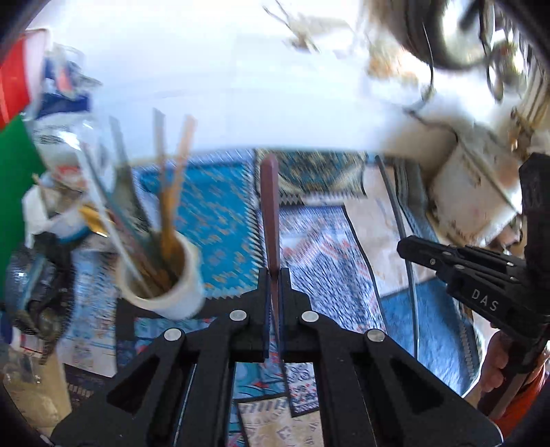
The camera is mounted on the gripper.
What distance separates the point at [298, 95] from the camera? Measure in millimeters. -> Estimated at 302 mm.
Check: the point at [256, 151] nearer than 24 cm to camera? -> nope
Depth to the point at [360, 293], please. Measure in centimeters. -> Looks like 30.1 cm.
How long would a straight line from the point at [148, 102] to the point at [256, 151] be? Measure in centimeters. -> Somewhere around 21.6 cm.
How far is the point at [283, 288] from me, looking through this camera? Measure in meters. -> The camera is 0.102 m from the point at [283, 288].
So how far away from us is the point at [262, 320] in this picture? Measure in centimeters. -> Roughly 7.9 cm from the viewpoint.
